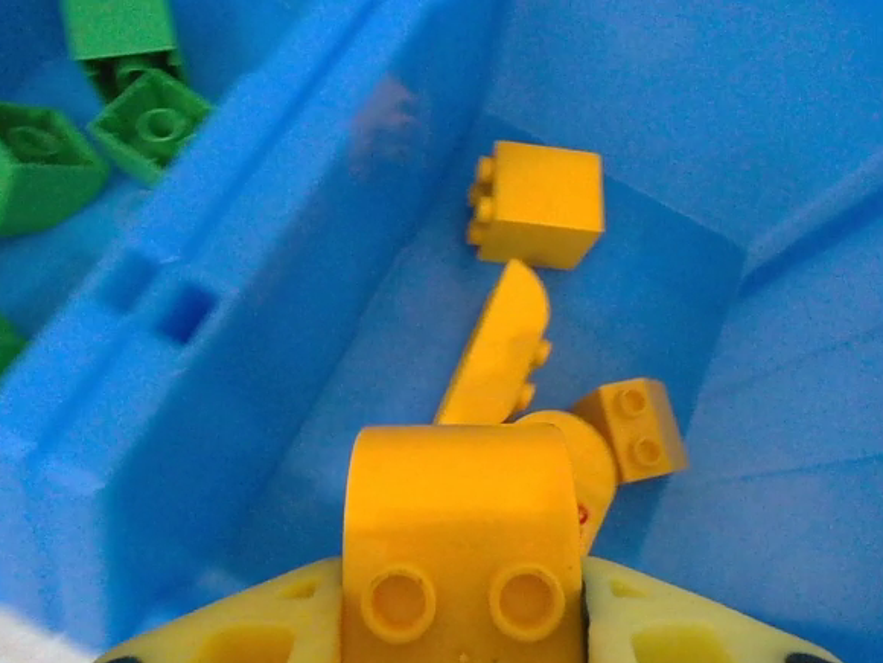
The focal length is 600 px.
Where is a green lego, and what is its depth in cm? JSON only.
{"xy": [37, 171], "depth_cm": 18.6}
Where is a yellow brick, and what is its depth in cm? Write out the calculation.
Position in the image: (629, 412)
Endpoints: (612, 382), (644, 479)
Apparent span = sqrt((644 - 612)**2 + (479 - 382)**2) = 102 px
Actual span ~ 3.2 cm
Distance = focal length * actual span / apparent span = 600 * 3.2 / 102 = 18.8 cm
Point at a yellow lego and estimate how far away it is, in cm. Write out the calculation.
Position in the image: (463, 625)
Endpoints: (343, 578), (580, 578)
Apparent span = 580 - 343 = 237 px
Actual span ~ 3.1 cm
Distance = focal length * actual span / apparent span = 600 * 3.1 / 237 = 7.8 cm
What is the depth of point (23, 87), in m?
0.218
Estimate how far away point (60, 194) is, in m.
0.199
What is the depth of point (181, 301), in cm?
10.0
